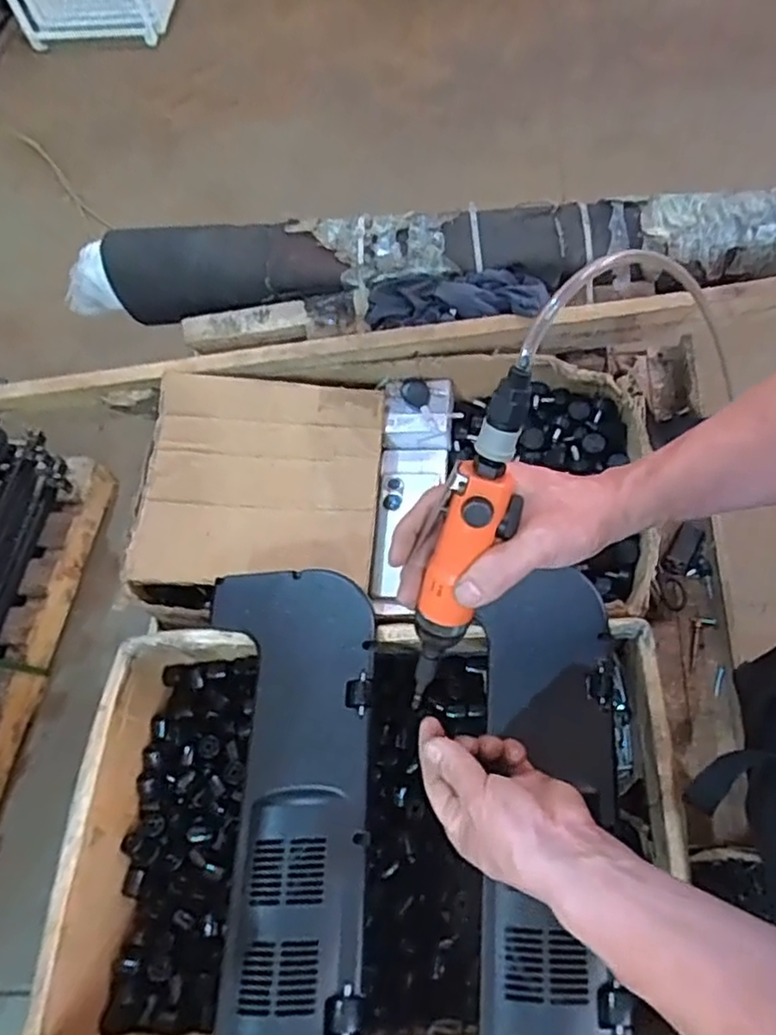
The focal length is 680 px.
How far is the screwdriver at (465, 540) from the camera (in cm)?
45.8
